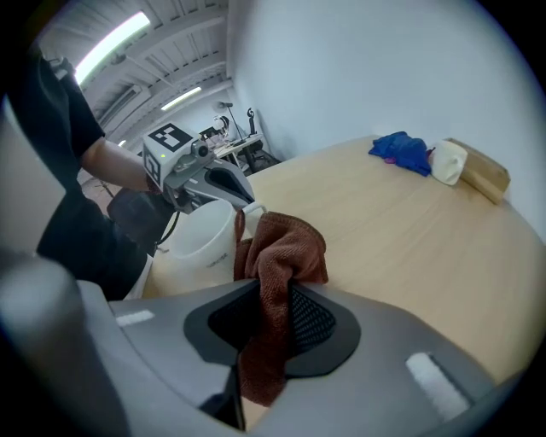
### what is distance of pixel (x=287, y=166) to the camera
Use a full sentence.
The camera is separated from pixel (x=287, y=166) by 422 mm.

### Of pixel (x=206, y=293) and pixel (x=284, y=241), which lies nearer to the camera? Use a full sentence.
Comparing pixel (x=206, y=293) and pixel (x=284, y=241), the smaller distance from the camera belongs to pixel (x=206, y=293).

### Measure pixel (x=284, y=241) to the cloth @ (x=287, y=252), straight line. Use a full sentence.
Between pixel (x=284, y=241) and the cloth @ (x=287, y=252), the distance is 9 mm.

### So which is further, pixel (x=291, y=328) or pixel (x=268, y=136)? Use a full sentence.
Looking at pixel (x=291, y=328) and pixel (x=268, y=136), the one further back is pixel (x=268, y=136).

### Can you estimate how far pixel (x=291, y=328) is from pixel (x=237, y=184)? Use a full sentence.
A string stretched from pixel (x=237, y=184) to pixel (x=291, y=328) would measure 197 mm.

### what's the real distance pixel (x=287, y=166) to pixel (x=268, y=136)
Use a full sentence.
Pixel (x=268, y=136) lies at a distance from pixel (x=287, y=166) of about 2288 mm.

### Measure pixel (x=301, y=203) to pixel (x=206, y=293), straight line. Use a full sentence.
The distance from pixel (x=301, y=203) to pixel (x=206, y=293) is 237 mm.

